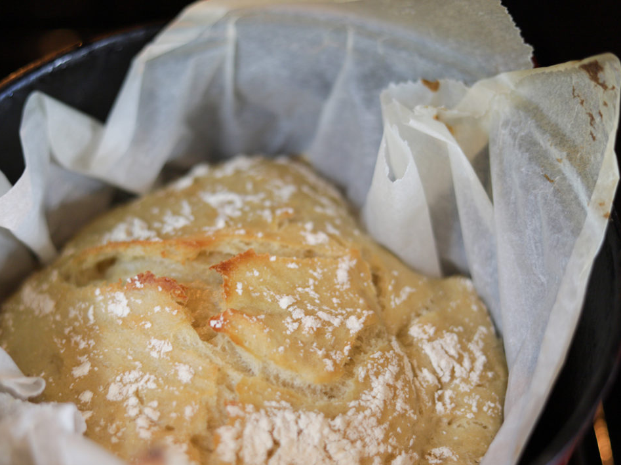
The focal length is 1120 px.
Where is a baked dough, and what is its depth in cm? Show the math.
Pixel: (267, 350)
Edges: (49, 266), (494, 433)
Span in pixels = sqrt((494 - 49)^2 + (433 - 266)^2) = 475 px
Actual span: about 17.5 cm
Distance from the camera = focal length * actual span / span in pixels = 1120 * 17.5 / 475 = 41.3 cm
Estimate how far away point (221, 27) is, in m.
0.476
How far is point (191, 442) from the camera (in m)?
0.382
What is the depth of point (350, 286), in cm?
42.4
